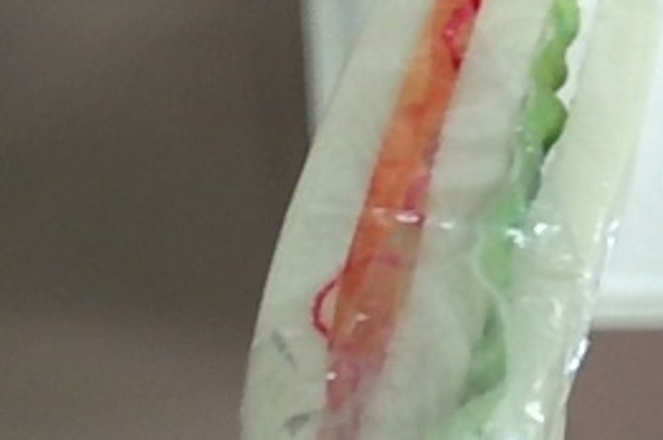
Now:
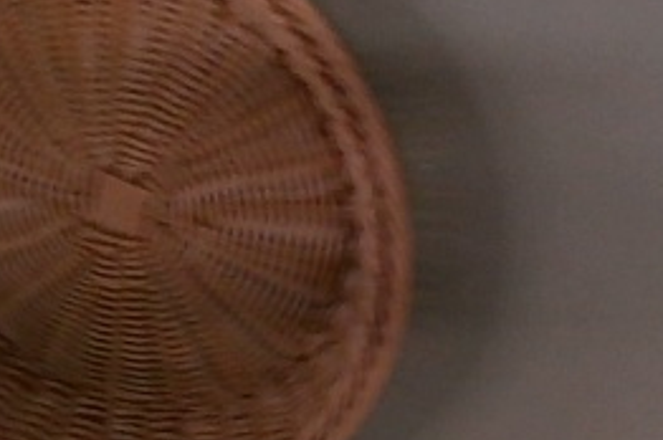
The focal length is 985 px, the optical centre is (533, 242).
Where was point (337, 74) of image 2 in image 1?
out of view
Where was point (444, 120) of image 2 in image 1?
out of view
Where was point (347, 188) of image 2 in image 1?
out of view
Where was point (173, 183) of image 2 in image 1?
out of view
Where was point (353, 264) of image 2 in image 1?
out of view
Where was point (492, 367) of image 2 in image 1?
out of view
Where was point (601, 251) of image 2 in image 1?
out of view
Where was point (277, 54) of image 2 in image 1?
out of view
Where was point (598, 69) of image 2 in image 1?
out of view
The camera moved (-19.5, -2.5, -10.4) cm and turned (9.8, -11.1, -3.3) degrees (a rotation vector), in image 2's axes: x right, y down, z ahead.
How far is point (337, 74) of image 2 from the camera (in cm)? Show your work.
Match in image 1: out of view, so can't triangulate
Depth by eye ≈ 38.7 cm
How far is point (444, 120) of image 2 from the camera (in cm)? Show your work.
Match in image 1: out of view, so can't triangulate
Depth by eye ≈ 44.6 cm
